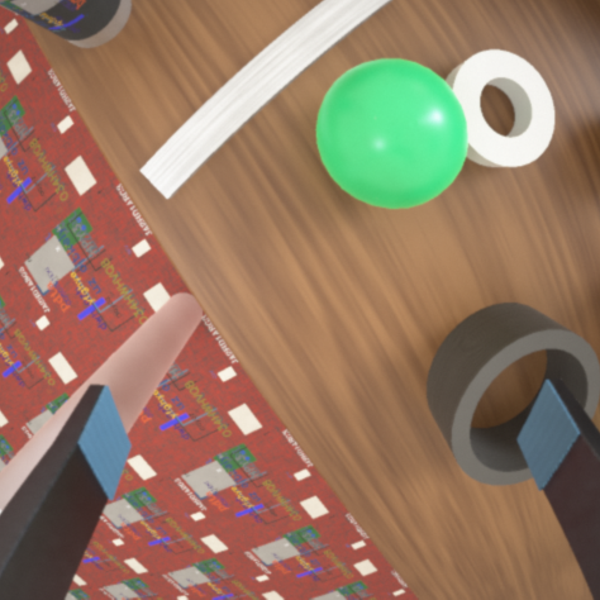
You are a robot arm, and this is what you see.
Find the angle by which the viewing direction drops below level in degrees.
74°

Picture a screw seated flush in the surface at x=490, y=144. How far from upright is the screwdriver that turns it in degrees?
0°

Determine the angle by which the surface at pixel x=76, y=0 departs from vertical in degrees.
0°

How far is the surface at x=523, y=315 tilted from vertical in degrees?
0°

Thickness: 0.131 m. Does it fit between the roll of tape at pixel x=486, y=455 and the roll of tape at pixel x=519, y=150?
no

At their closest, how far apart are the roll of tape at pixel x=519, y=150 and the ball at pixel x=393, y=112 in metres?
0.007 m

